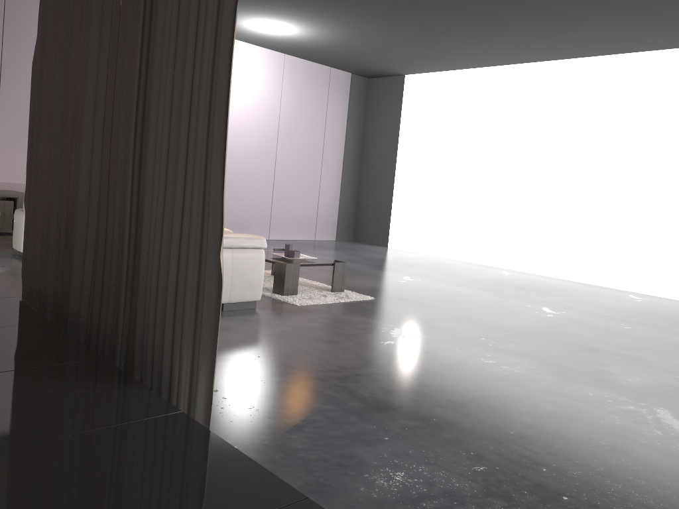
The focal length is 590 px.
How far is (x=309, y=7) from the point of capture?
6.84 metres

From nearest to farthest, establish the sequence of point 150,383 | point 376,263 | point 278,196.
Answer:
point 150,383 → point 376,263 → point 278,196

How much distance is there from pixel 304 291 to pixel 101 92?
118 inches

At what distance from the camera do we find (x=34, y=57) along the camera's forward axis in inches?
119

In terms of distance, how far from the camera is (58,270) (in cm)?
270

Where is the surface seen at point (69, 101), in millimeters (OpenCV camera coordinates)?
(-1220, -560, 2657)

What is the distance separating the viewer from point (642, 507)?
6.22 feet

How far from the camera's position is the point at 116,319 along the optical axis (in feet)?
7.43

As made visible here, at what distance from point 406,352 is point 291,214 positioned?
6.52 m

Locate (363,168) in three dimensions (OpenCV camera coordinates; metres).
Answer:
(0.45, -1.05, 10.81)

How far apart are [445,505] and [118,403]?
1015 mm

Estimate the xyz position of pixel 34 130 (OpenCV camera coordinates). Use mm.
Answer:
(-1546, -483, 2979)

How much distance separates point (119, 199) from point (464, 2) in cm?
498

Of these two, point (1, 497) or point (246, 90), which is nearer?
point (1, 497)

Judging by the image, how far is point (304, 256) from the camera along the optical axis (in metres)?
5.36

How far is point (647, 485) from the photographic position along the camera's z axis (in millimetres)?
2053

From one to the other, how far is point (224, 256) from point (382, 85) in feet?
23.6

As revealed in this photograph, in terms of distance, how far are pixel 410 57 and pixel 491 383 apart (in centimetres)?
671

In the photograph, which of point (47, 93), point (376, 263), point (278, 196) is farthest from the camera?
point (278, 196)

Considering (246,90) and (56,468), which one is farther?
(246,90)

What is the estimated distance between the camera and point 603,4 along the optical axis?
19.2 feet

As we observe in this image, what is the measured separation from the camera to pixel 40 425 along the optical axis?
1.40 meters

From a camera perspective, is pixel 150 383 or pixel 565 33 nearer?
pixel 150 383
